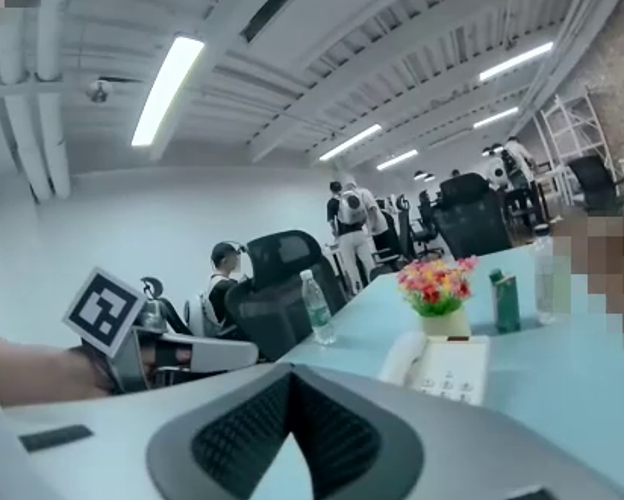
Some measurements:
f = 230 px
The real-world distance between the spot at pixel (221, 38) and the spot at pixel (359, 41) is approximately one hundred sixty-eight centimetres.
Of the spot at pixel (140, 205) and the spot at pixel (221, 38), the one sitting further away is the spot at pixel (140, 205).
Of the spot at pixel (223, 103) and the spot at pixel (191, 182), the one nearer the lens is the spot at pixel (223, 103).
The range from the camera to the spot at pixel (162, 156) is two hundred sixty-three centimetres.
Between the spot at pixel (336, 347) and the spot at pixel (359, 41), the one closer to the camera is the spot at pixel (336, 347).
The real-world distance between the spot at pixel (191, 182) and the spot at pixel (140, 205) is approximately seventy-eight centimetres.
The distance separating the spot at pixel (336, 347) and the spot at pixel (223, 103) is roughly three hundred five centimetres.
